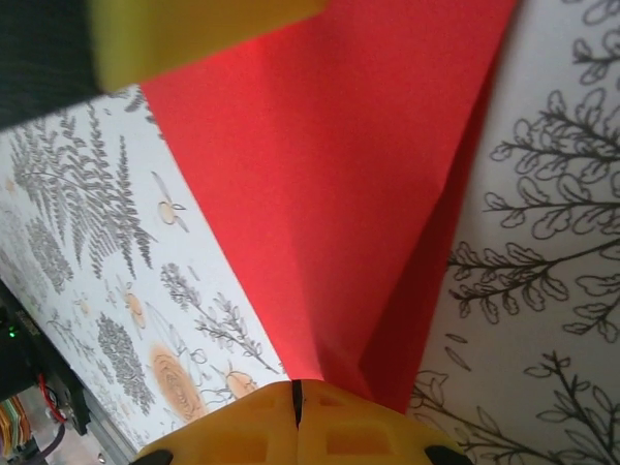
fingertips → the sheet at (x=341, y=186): 5 cm
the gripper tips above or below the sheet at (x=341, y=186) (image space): below
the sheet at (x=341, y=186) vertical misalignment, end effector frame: 5 cm up
